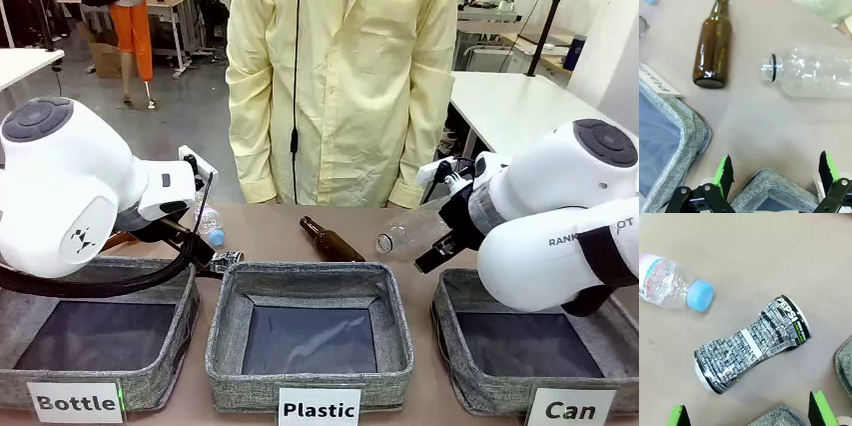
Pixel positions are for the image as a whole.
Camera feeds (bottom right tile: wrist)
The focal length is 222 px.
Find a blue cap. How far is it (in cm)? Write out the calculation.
Location: (700, 296)
Edges: (693, 309), (706, 282)
Span in the image = √((706 - 693)² + (309 - 282)²) = 30 px
Actual span ≈ 3.1 cm
Depth = focal length · actual span / span in the image = 222 · 3.1 / 30 = 22.9 cm
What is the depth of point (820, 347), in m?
0.23
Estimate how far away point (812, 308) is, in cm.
23.0
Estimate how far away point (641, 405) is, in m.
0.26
